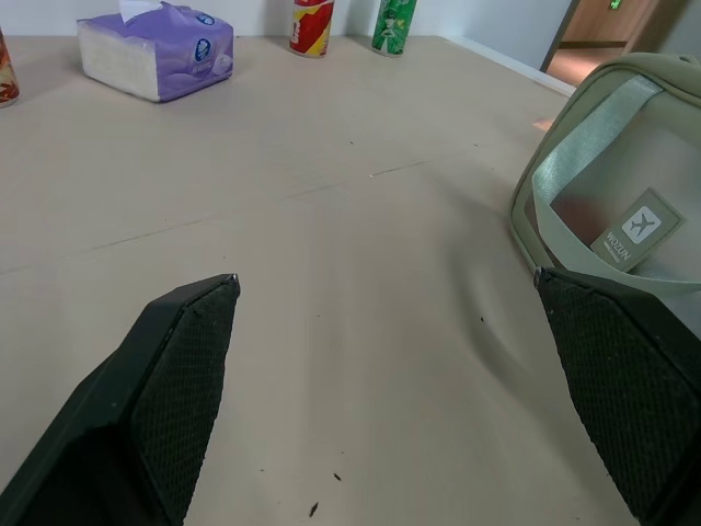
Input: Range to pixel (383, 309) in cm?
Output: 26.9 centimeters
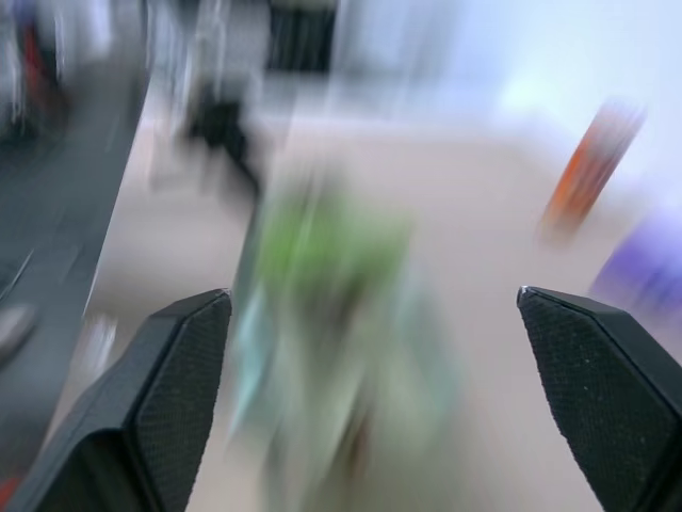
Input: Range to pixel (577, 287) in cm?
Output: 48.5 centimeters
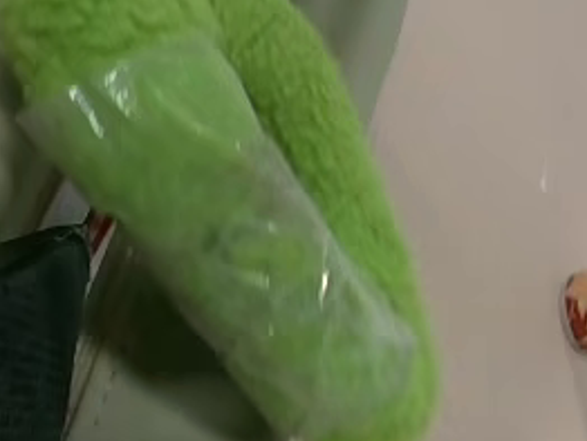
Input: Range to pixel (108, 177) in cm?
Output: 8.6 centimeters
